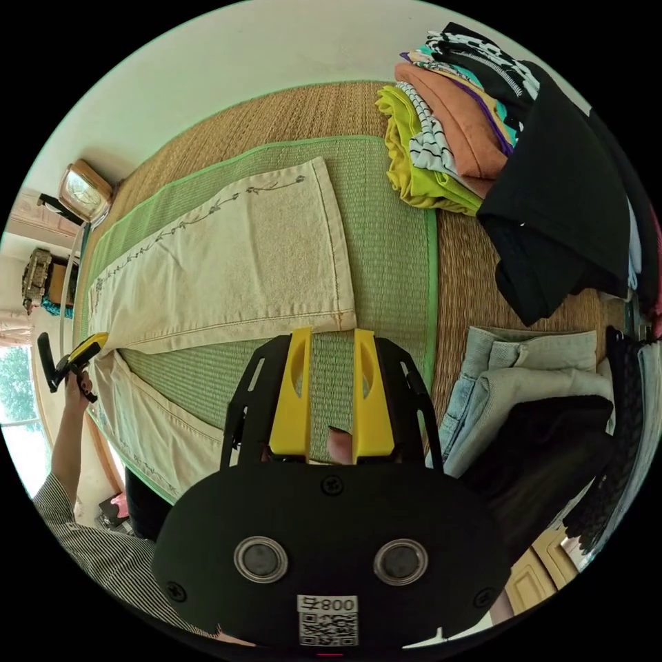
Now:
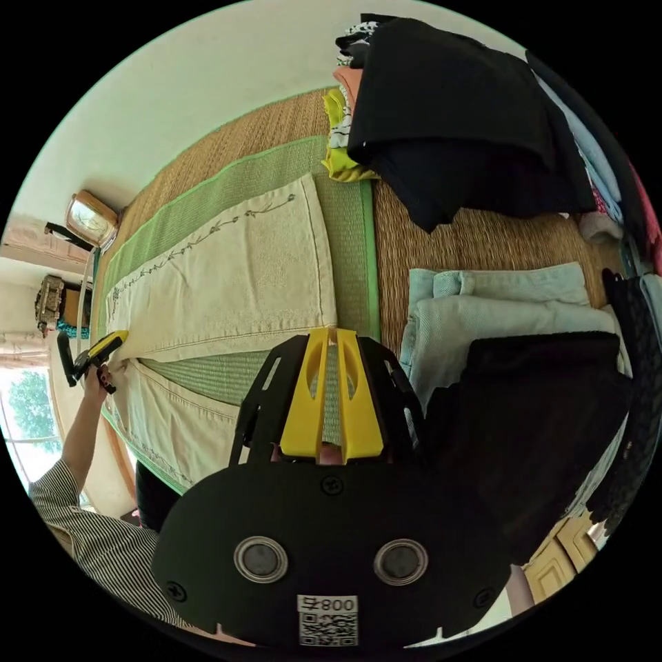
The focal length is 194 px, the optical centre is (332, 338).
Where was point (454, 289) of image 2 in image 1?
[512, 359]
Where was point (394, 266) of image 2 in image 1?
[453, 316]
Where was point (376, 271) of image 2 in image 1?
[437, 319]
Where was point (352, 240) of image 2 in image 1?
[415, 278]
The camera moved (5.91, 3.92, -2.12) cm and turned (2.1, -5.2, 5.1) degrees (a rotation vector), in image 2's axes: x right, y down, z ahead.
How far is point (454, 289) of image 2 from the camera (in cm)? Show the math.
Match in image 1: (512, 359)
Lens distortion: too large to triangulate
Depth by eye ≈ 11.3 cm
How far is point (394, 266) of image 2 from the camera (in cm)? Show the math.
Match in image 1: (453, 316)
Lens distortion: too large to triangulate
Depth by eye ≈ 15.7 cm
